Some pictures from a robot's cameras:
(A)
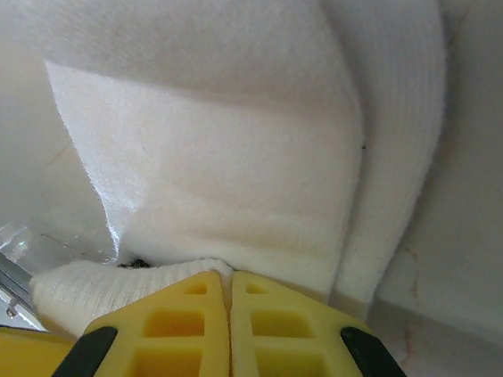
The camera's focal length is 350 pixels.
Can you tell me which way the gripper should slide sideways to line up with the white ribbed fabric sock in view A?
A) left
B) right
A
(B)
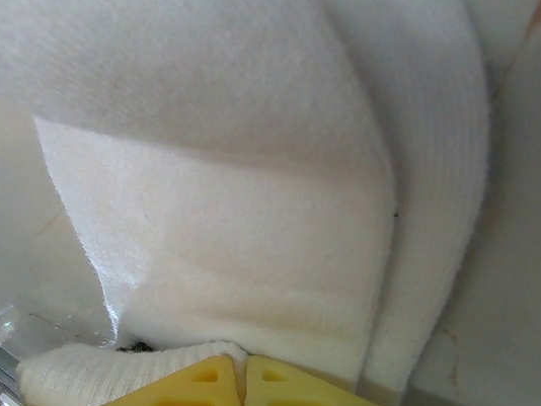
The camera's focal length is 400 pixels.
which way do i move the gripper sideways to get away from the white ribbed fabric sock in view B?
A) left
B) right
B
